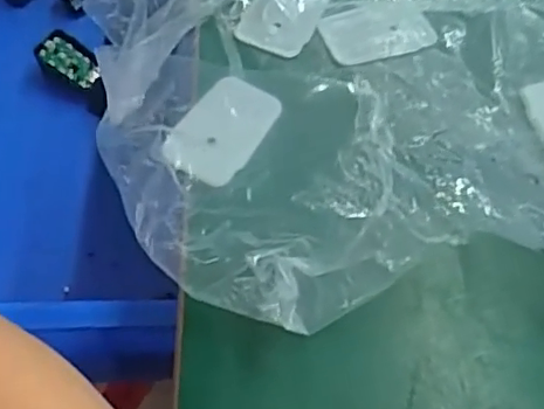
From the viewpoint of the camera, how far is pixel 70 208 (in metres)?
0.640

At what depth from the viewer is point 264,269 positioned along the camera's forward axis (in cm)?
30.5

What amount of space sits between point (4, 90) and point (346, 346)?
0.530 metres

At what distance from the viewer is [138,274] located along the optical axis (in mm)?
604

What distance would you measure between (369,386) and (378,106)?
4.99 inches

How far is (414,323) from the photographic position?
323 mm

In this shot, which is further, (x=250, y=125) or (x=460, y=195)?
(x=250, y=125)

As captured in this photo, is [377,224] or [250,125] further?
[250,125]

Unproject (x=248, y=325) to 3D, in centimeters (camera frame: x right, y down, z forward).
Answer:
(-1.1, 5.7, 31.9)

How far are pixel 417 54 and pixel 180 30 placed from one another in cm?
13.9

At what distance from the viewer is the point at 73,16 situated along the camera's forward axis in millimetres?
740

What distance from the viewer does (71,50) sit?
68.1 cm

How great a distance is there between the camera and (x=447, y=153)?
35.7cm

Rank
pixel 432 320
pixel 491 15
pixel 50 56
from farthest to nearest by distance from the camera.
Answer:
pixel 50 56, pixel 491 15, pixel 432 320

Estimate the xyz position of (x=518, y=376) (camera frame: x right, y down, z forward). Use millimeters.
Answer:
(116, 81, 316)

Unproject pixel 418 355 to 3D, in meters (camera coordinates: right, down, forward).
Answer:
(0.069, 0.071, 0.316)

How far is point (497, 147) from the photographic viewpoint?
36.9 cm

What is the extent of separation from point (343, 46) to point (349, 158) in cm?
14.1

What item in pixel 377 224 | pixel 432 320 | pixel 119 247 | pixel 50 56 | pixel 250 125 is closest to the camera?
pixel 377 224

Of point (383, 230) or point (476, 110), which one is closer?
point (383, 230)

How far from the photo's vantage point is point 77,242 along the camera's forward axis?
0.618 meters

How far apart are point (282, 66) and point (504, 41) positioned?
135 millimetres

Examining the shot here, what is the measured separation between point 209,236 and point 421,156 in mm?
121
